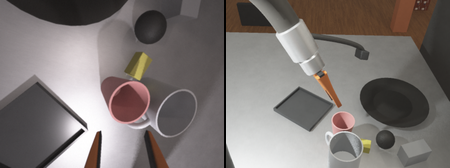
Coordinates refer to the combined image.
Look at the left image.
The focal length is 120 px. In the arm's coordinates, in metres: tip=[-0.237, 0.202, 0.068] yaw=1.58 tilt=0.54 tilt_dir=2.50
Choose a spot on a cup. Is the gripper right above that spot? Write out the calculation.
Cup: pixel (125, 99)
Where the gripper would land: (96, 93)
Gap right in the picture: about 0.049 m
Gap up in the picture: about -0.006 m
Picture right, in the arm's axes = (cos(yaw), sin(yaw)) = (cos(1.58), sin(1.58)) = (-0.009, 1.000)
Picture up, in the arm's axes = (-sin(yaw), cos(yaw)) = (-1.000, -0.009)
Move = gap right * picture right + gap up * picture up = 0.049 * (-0.009, 1.000) + (-0.006) * (-1.000, -0.009) = (0.006, 0.049) m
Target = tip + move = (-0.237, 0.202) + (0.006, 0.049) = (-0.231, 0.251) m
Distance to move = sqrt(0.006^2 + 0.049^2) = 0.049 m
Lined up (within 0.02 m)? 0.049 >= 0.02, so no
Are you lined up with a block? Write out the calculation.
Block: pixel (138, 65)
Where the gripper would land: (96, 93)
Gap right in the picture: about 0.079 m
Gap up in the picture: about 0.057 m
Picture right, in the arm's axes = (cos(yaw), sin(yaw)) = (cos(1.58), sin(1.58)) = (-0.009, 1.000)
Picture up, in the arm's axes = (-sin(yaw), cos(yaw)) = (-1.000, -0.009)
Move = gap right * picture right + gap up * picture up = 0.079 * (-0.009, 1.000) + 0.057 * (-1.000, -0.009) = (-0.058, 0.078) m
Target = tip + move = (-0.237, 0.202) + (-0.058, 0.078) = (-0.295, 0.280) m
Distance to move = sqrt((-0.058)^2 + 0.078^2) = 0.097 m
Lined up (within 0.02 m)? 0.097 >= 0.02, so no
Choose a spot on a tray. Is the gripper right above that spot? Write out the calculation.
Tray: pixel (36, 130)
Where the gripper would land: (96, 93)
Gap right in the picture: about -0.118 m
Gap up in the picture: about -0.055 m
Picture right, in the arm's axes = (cos(yaw), sin(yaw)) = (cos(1.58), sin(1.58)) = (-0.009, 1.000)
Picture up, in the arm's axes = (-sin(yaw), cos(yaw)) = (-1.000, -0.009)
Move = gap right * picture right + gap up * picture up = -0.118 * (-0.009, 1.000) + (-0.055) * (-1.000, -0.009) = (0.056, -0.118) m
Target = tip + move = (-0.237, 0.202) + (0.056, -0.118) = (-0.181, 0.084) m
Distance to move = sqrt(0.056^2 + (-0.118)^2) = 0.131 m
Lined up (within 0.02 m)? 0.131 >= 0.02, so no
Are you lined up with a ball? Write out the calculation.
Ball: pixel (150, 27)
Where the gripper would land: (96, 93)
Gap right in the picture: about 0.084 m
Gap up in the picture: about 0.121 m
Picture right, in the arm's axes = (cos(yaw), sin(yaw)) = (cos(1.58), sin(1.58)) = (-0.009, 1.000)
Picture up, in the arm's axes = (-sin(yaw), cos(yaw)) = (-1.000, -0.009)
Move = gap right * picture right + gap up * picture up = 0.084 * (-0.009, 1.000) + 0.121 * (-1.000, -0.009) = (-0.122, 0.083) m
Target = tip + move = (-0.237, 0.202) + (-0.122, 0.083) = (-0.359, 0.285) m
Distance to move = sqrt((-0.122)^2 + 0.083^2) = 0.148 m
Lined up (within 0.02 m)? 0.148 >= 0.02, so no
